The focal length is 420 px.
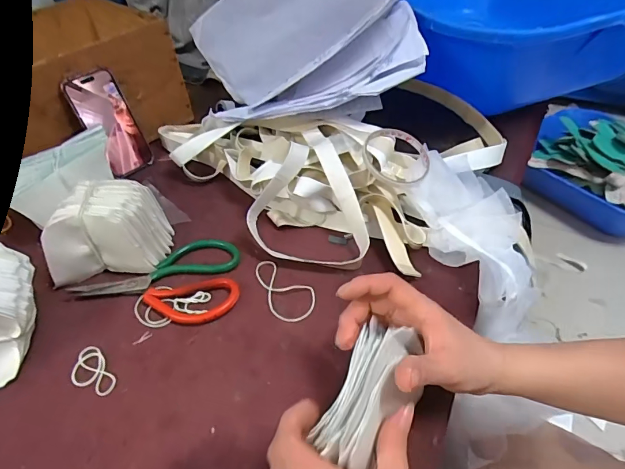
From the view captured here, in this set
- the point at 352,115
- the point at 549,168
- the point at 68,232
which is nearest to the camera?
the point at 68,232

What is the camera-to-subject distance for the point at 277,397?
1.220 feet

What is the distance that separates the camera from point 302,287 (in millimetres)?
461

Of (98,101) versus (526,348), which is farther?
(98,101)

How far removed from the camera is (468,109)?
65.7cm

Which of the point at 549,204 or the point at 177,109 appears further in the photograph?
the point at 549,204

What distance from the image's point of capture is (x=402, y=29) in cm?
53.3

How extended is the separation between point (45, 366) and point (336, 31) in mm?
565

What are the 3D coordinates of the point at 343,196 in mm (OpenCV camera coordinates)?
(35, -44, 483)

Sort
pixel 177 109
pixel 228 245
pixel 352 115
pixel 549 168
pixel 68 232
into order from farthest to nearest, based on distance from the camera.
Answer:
1. pixel 549 168
2. pixel 177 109
3. pixel 352 115
4. pixel 228 245
5. pixel 68 232

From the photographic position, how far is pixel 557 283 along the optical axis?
4.268ft

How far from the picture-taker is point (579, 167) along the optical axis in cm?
144.4

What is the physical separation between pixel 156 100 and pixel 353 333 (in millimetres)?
545

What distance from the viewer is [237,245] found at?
51.6 centimetres

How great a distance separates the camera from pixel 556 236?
4.607 feet

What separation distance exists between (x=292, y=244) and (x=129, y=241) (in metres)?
0.184

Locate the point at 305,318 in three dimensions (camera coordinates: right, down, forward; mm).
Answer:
(-8, 88, 436)

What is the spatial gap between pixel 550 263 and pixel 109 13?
138.5 cm

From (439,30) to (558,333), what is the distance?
38.82 inches

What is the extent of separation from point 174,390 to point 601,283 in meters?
1.360

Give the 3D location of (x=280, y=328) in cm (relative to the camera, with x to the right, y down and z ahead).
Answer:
(-3.3, 9.6, 42.7)

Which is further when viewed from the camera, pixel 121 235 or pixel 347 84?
pixel 347 84

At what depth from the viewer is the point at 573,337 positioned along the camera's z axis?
1.161m
